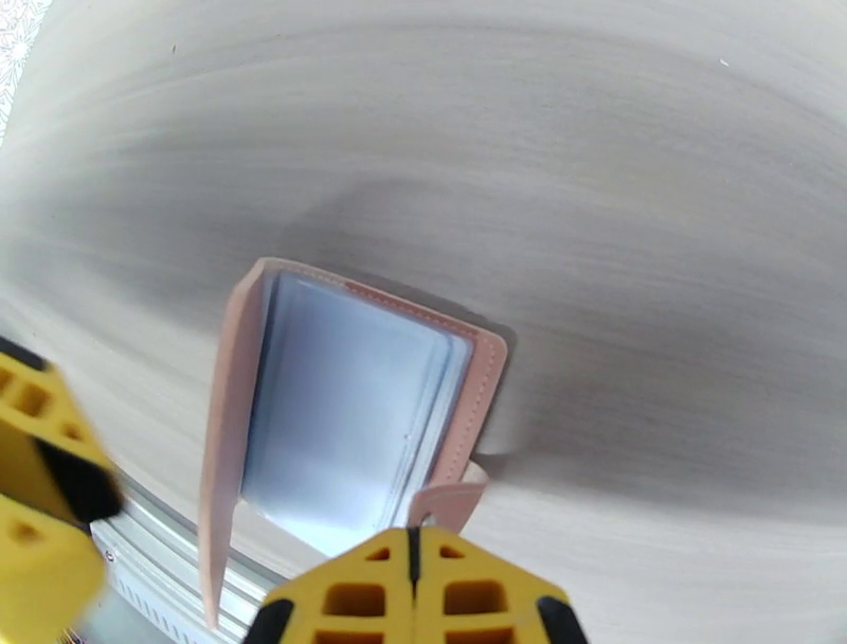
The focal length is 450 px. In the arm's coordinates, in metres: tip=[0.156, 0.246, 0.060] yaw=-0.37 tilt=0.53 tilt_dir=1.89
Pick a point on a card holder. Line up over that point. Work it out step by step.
Card holder: at (350, 392)
Spot straight below the gripper: (474, 485)
Gap right in the image ≈ -0.044 m
Gap up in the image ≈ 0.024 m
Image right, in the arm's axes = (cos(yaw), sin(yaw)) = (cos(-0.37), sin(-0.37)) = (0.932, -0.362)
Image up, in the arm's axes = (-sin(yaw), cos(yaw)) = (0.362, 0.932)
Move = gap right × image right + gap up × image up = -0.044 × (0.932, -0.362) + 0.024 × (0.362, 0.932) = (-0.032, 0.038) m
Goal = tip + move = (0.156, 0.246) + (-0.032, 0.038) = (0.124, 0.284) m
Length of the move = √((-0.032)² + 0.038²) = 0.050 m
Lined up to begin with (within 0.02 m)? 0.050 ≥ 0.02, so no
